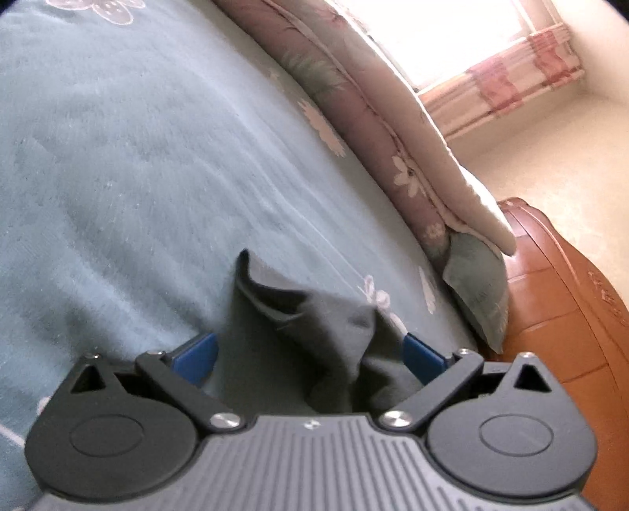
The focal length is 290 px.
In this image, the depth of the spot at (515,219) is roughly 4.1 ft.
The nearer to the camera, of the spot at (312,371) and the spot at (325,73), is the spot at (312,371).
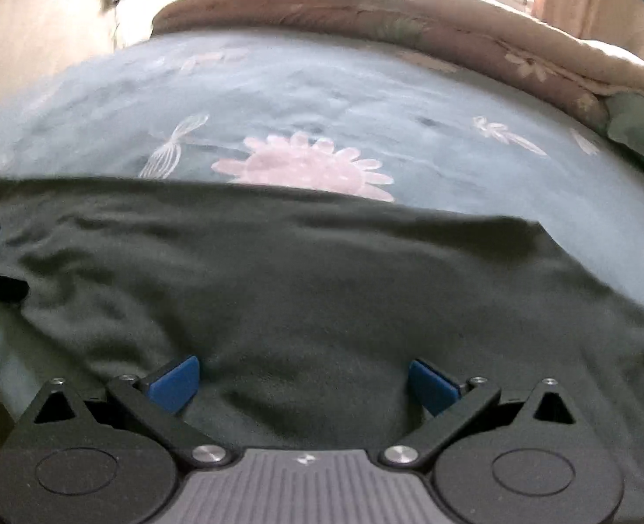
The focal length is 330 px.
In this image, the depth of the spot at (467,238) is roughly 0.7 ft.
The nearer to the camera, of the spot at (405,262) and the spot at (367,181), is the spot at (405,262).
